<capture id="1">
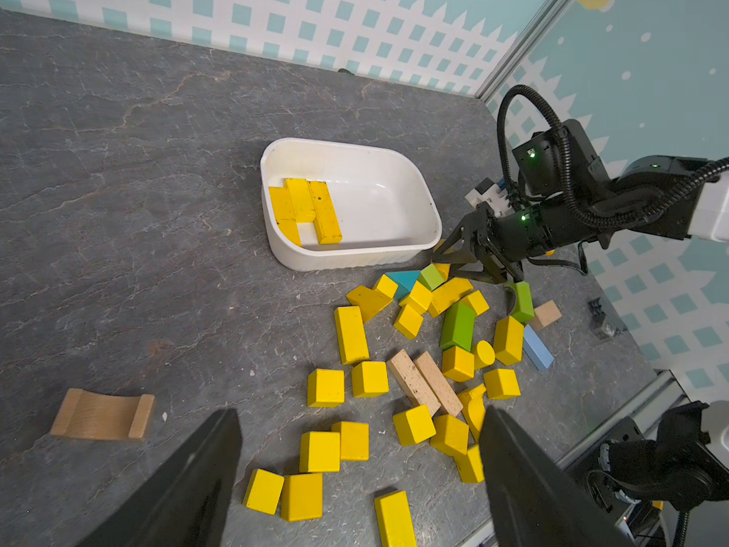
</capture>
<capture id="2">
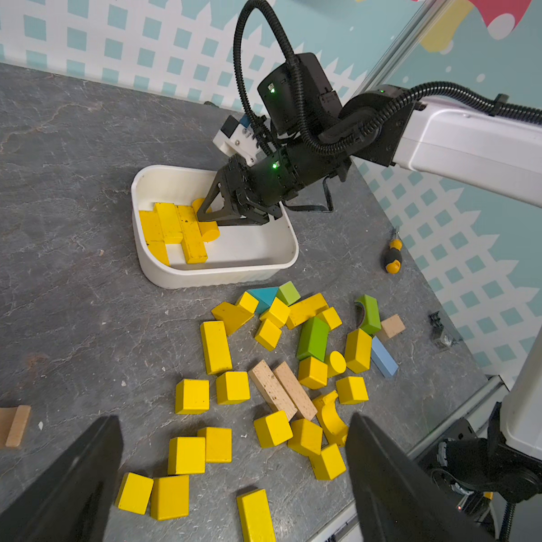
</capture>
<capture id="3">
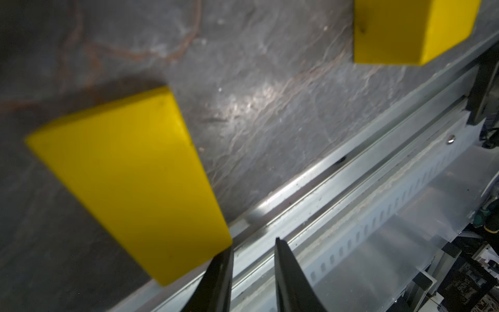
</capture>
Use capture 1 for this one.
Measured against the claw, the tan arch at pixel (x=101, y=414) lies left.
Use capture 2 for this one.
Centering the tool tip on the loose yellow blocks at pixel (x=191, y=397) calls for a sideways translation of 4.2 cm left.
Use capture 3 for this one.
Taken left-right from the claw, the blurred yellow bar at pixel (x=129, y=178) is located 3.2 cm left.
